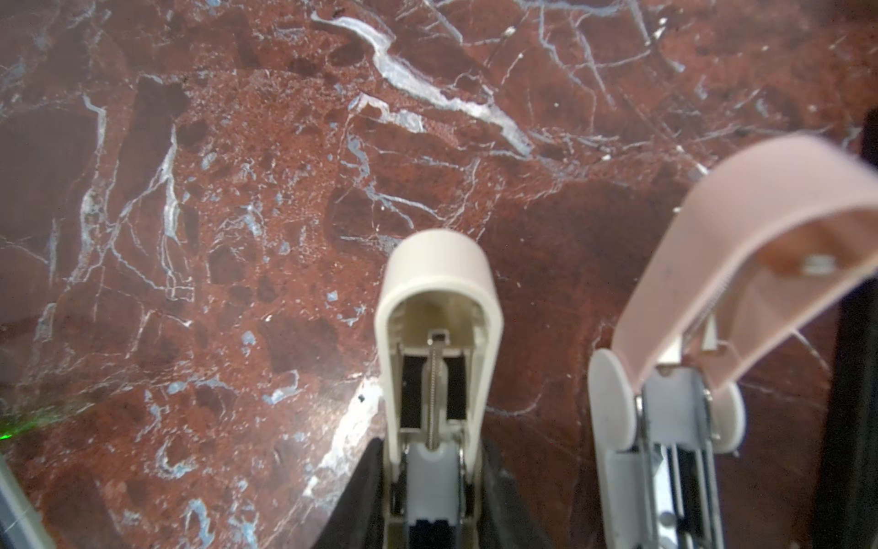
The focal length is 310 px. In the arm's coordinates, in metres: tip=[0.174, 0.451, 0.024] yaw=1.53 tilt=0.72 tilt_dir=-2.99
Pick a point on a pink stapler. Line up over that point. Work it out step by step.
Pink stapler: pixel (760, 214)
Going straight down, the gripper lands at: (424, 453)
Error right in the image ≈ 0.058 m
Error up in the image ≈ 0.045 m
Image right, in the arm's axes = (cos(yaw), sin(yaw)) = (cos(1.53), sin(1.53)) = (0.041, 0.999)
Image up, in the arm's axes = (-sin(yaw), cos(yaw)) = (-0.999, 0.041)
Move = error right · image right + error up · image up = 0.058 · (0.041, 0.999) + 0.045 · (-0.999, 0.041) = (-0.043, 0.060) m
New position = tip + move = (0.174, 0.451) + (-0.043, 0.060) = (0.131, 0.511) m
Length of the move = √((-0.043)² + 0.060²) = 0.074 m
Already lined up (within 0.02 m)? 0.074 ≥ 0.02, so no
